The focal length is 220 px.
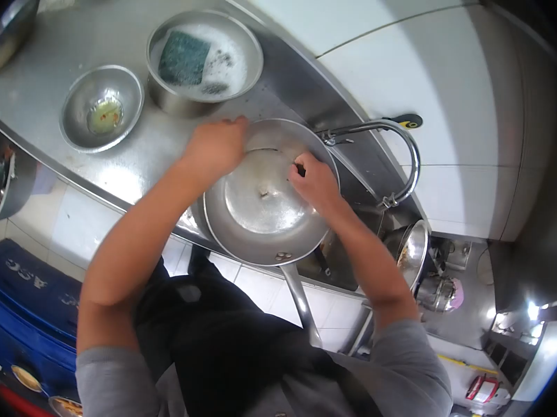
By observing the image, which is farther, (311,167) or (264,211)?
(264,211)

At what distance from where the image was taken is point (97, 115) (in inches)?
9.72

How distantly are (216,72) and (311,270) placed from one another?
2.607 ft

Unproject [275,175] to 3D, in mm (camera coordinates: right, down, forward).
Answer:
(-6, -75, 478)

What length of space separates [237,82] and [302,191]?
0.24 m

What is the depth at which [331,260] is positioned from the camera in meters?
0.96

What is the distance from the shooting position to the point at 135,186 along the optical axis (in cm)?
31.4

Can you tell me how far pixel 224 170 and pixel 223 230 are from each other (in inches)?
5.99

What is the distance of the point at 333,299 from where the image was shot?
1949mm

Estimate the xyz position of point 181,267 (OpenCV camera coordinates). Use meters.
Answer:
(-0.576, 0.357, 1.159)

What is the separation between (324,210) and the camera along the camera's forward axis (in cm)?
39.5

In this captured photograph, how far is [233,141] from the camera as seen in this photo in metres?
0.29

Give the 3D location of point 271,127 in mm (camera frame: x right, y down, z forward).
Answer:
(-14, -171, 432)

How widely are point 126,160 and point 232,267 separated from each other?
45.52 inches

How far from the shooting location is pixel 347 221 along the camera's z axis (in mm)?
380

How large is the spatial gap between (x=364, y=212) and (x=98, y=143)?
939 millimetres

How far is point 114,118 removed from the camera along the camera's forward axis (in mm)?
271

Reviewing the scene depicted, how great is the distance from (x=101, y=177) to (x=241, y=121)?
0.27 meters

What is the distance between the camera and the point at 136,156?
1.012 ft
